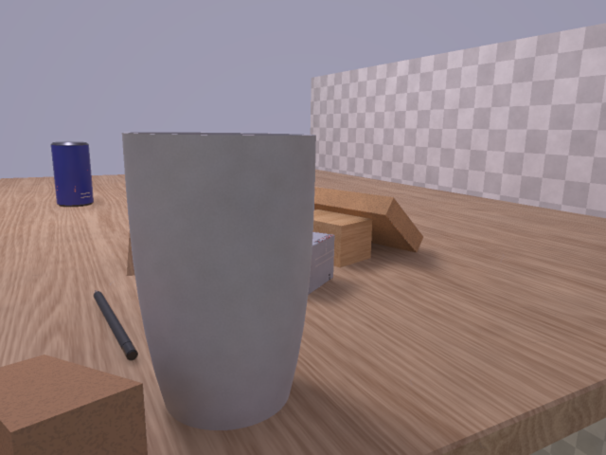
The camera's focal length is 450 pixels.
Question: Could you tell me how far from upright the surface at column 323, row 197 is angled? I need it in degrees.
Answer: 38 degrees.

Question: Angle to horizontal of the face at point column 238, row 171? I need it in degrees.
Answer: 90 degrees.

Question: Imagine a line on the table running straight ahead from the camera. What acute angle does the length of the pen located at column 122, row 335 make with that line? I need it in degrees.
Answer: 33 degrees.

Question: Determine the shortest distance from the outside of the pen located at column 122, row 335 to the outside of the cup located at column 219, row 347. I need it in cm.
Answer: 3.7 cm.

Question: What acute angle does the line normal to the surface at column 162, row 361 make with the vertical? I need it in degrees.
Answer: 81 degrees.

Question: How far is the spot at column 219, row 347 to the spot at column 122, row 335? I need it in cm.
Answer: 14.1 cm.

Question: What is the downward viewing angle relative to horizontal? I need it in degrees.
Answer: 12 degrees.

